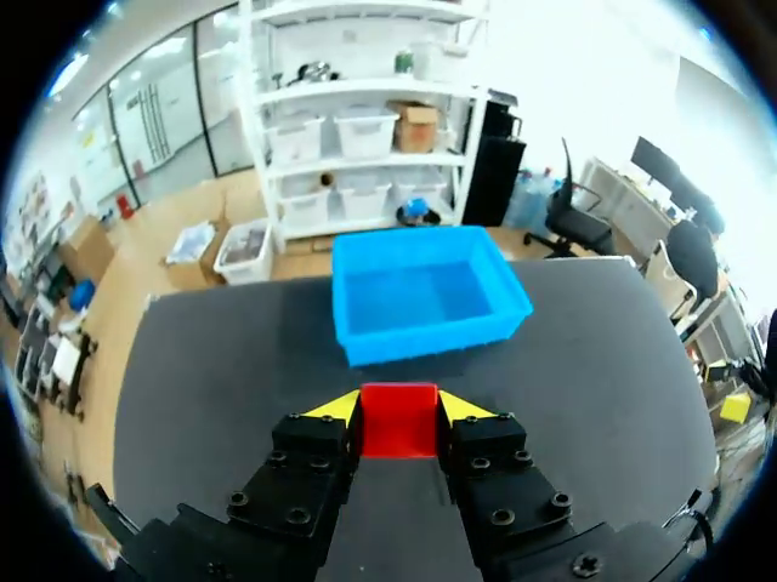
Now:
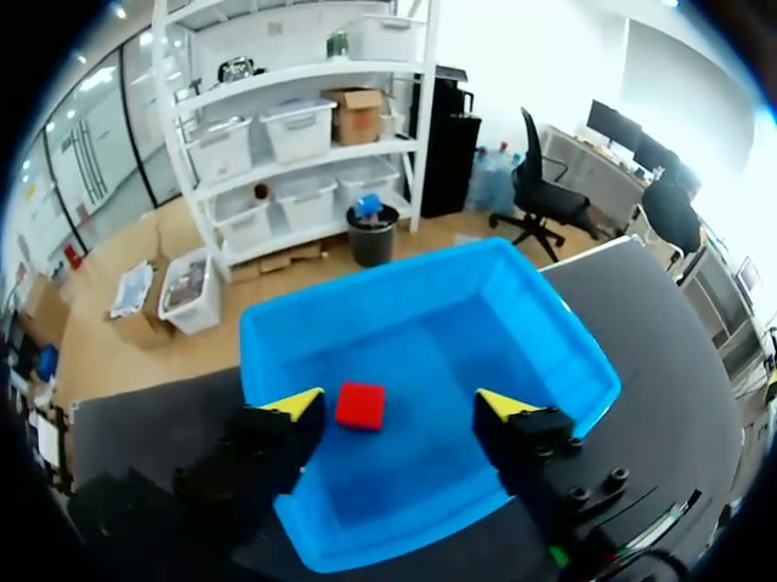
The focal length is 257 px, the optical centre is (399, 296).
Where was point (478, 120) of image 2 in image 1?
[524, 145]
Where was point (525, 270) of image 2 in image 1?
[490, 248]
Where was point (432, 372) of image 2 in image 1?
[429, 294]
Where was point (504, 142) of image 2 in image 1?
[548, 168]
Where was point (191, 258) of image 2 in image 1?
[252, 226]
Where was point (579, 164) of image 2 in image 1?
[620, 198]
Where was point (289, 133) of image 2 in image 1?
[357, 136]
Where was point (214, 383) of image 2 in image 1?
[297, 282]
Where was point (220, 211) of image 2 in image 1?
[285, 190]
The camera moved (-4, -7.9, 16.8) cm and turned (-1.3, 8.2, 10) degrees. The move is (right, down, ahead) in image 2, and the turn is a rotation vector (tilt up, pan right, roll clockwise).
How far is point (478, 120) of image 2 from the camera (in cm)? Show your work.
Same point in image 1: (524, 145)
Lens distortion: too large to triangulate
Depth by eye ≈ 116.4 cm
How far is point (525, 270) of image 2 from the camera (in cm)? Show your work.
Same point in image 1: (490, 248)
Lens distortion: too large to triangulate
Depth by eye ≈ 19.6 cm
